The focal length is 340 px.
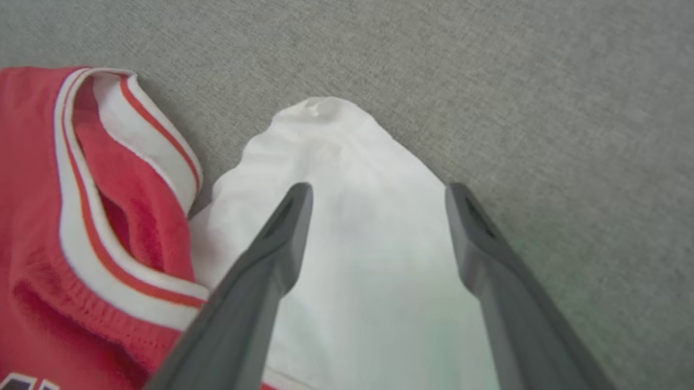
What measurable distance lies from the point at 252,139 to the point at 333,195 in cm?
4.4

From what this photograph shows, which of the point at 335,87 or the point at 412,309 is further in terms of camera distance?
the point at 335,87

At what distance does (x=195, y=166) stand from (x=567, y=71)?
0.521 feet

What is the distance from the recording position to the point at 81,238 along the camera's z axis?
132 mm

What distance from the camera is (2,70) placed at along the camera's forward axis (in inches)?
7.05

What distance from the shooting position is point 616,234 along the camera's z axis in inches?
4.35

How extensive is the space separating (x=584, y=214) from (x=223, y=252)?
136mm

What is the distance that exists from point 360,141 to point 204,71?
0.283ft

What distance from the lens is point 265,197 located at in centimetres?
13.6

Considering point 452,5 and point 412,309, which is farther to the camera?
point 452,5

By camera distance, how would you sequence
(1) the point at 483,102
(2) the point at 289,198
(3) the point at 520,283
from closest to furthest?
(3) the point at 520,283 → (2) the point at 289,198 → (1) the point at 483,102

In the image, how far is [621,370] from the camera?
0.341 ft

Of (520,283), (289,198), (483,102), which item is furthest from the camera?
(483,102)

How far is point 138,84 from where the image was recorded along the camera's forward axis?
0.16 meters

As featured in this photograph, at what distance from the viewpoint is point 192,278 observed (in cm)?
12.7

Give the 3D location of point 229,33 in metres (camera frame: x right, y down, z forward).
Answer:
(-0.057, -0.079, 0.162)

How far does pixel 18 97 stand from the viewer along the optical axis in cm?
16.5

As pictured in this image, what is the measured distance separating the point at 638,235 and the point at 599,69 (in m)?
0.07

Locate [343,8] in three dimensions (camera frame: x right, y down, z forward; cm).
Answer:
(-0.2, -8.7, 15.1)

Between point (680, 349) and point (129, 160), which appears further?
point (129, 160)

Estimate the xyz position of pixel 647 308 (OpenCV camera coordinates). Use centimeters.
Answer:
(10.2, 3.9, 10.5)

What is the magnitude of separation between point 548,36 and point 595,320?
112 millimetres

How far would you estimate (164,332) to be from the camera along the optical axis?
4.57 inches
